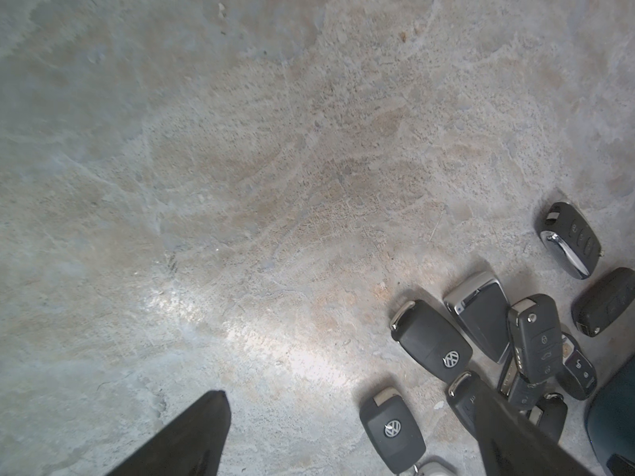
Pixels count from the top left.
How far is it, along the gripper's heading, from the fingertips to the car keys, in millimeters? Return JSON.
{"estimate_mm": 69}

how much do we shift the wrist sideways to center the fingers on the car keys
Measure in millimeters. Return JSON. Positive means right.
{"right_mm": 52}

